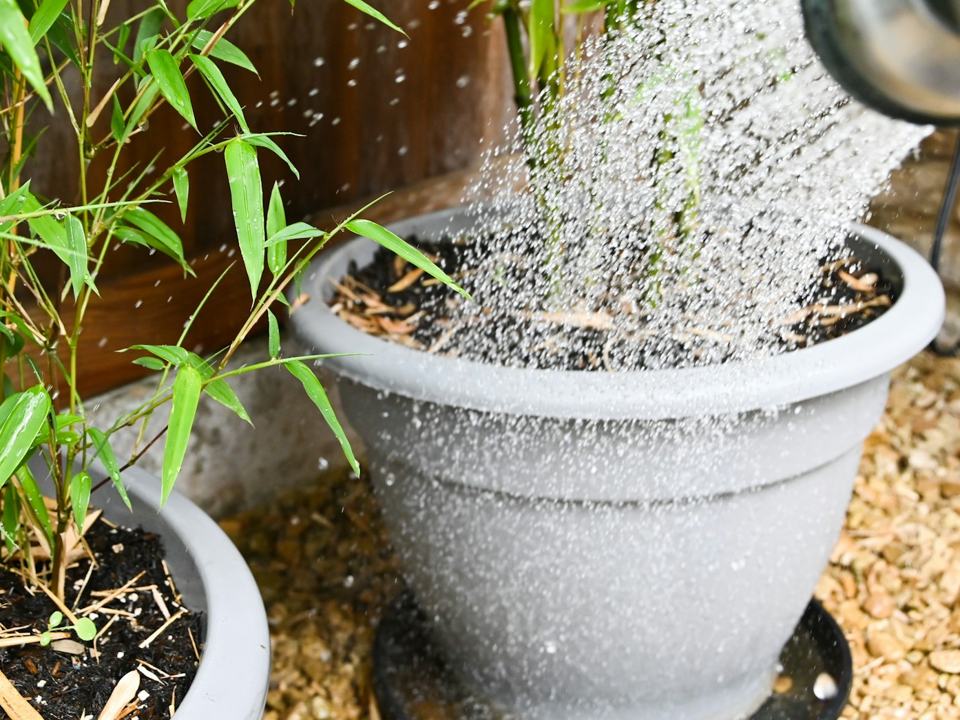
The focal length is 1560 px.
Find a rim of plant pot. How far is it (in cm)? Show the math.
Location: (624, 386)
Edge pixels: (312, 349), (925, 344)
Size in the image = √((925 - 312)² + (349 - 344)²) = 613 px
Actual size ≈ 38.0 cm
Depth = focal length × actual size / size in the image = 1560 × 38.0 / 613 = 96.7 cm
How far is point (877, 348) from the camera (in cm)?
98.3
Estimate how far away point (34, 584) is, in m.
0.907
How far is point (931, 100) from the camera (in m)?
0.598
